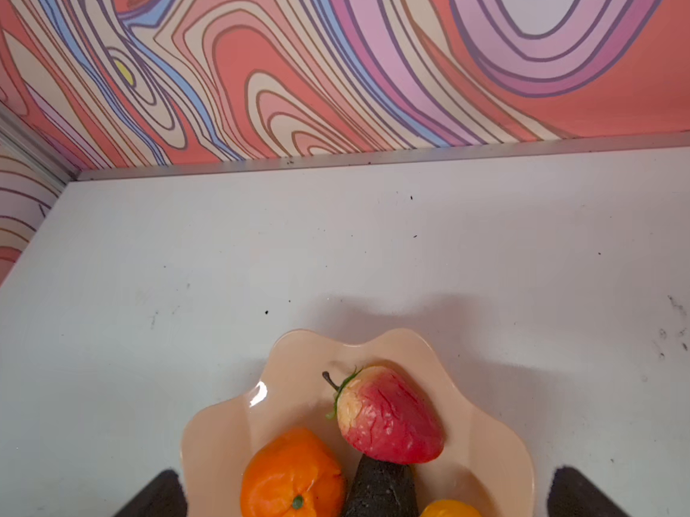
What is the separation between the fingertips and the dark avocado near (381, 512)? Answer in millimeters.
184
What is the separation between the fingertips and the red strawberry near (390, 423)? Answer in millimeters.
168
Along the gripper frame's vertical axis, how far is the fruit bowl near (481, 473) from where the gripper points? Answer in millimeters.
down 142
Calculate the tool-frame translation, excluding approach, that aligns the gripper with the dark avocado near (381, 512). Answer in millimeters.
right 14, down 157
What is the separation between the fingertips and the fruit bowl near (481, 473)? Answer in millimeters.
195
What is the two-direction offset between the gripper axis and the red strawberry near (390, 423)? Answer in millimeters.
right 20, down 113
